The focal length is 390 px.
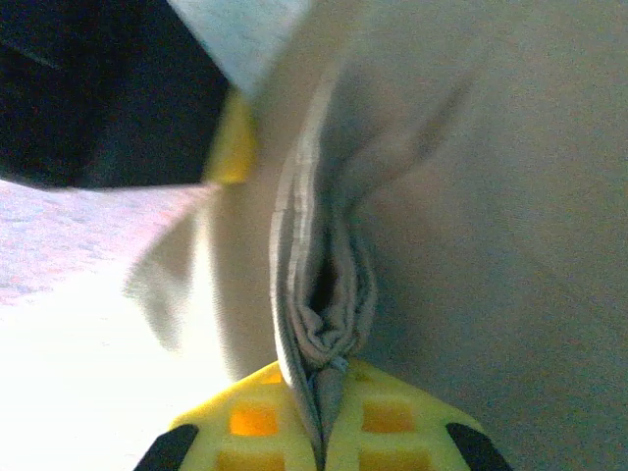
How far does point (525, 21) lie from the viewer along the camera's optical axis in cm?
13.2

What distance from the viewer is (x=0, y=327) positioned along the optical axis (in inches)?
8.74

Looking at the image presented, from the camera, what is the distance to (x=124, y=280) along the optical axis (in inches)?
7.53

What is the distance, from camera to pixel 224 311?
0.548ft

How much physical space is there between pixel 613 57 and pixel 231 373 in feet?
0.60

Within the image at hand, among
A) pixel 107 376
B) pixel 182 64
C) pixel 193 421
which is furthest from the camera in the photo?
pixel 107 376

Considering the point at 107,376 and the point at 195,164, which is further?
the point at 107,376

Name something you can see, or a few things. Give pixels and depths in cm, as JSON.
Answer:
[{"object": "skirt", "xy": [491, 196], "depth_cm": 13.0}]

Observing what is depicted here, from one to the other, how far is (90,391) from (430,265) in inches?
7.16

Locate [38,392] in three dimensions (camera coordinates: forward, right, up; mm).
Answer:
(209, -153, -85)

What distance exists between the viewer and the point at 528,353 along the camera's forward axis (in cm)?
12.4

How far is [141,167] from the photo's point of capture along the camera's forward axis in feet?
0.37

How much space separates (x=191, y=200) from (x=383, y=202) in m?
0.09

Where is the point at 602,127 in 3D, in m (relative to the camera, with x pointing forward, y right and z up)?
(0.123, 0.093, 0.037)

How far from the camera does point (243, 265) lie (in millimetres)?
165

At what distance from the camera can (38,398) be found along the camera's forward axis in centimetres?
20.9

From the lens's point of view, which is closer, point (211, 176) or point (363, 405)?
point (363, 405)

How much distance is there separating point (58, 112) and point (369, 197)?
0.10 meters
